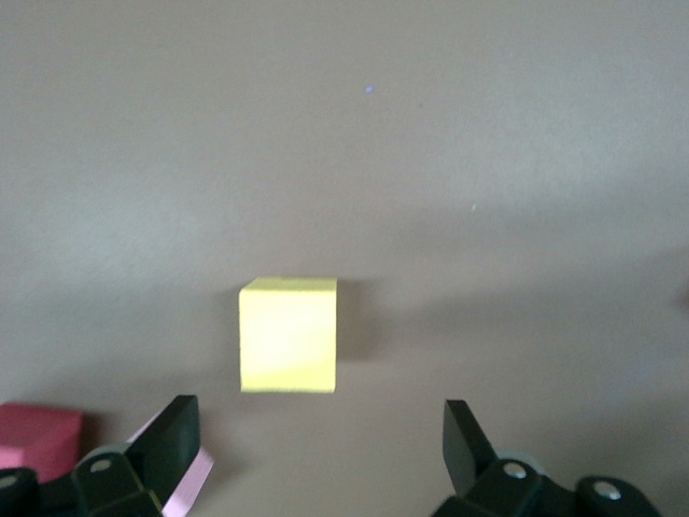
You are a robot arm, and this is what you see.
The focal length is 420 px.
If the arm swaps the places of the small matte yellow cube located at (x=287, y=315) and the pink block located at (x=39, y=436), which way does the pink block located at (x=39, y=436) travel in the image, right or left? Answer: right
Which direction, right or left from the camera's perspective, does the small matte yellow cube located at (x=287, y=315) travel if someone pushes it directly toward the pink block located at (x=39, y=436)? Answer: left
